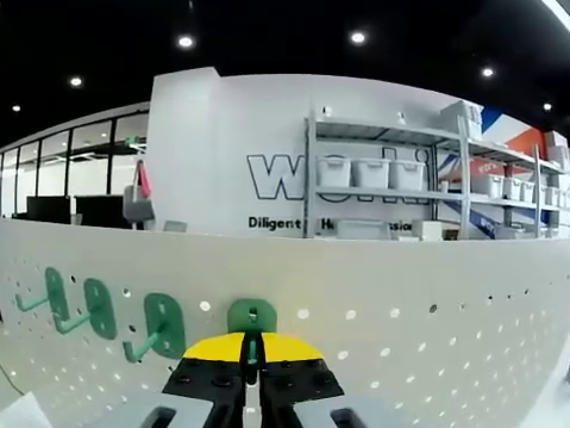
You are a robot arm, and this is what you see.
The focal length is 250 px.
Question: how far away is the pegboard at x=440, y=314 from the green hook assembly at x=251, y=317
Measure in metres. Use a full sentence.
Answer: A straight line from the green hook assembly at x=251, y=317 to the pegboard at x=440, y=314 would be 0.11 m long.

Question: I wonder if the spot at x=91, y=236 is further away from the camera than the spot at x=323, y=221.
Answer: No

Question: Judging from the image, how far is the spot at x=323, y=221 from the spot at x=158, y=385 (metres)? Use a full sentence.
Answer: In the real scene, the spot at x=323, y=221 and the spot at x=158, y=385 are separated by 2.45 m, point to point.

Question: Could you work out the distance between the spot at x=271, y=216 and the spot at x=186, y=90 (metres)? Use a full sentence.
Answer: Between the spot at x=271, y=216 and the spot at x=186, y=90, the distance is 1.65 m.

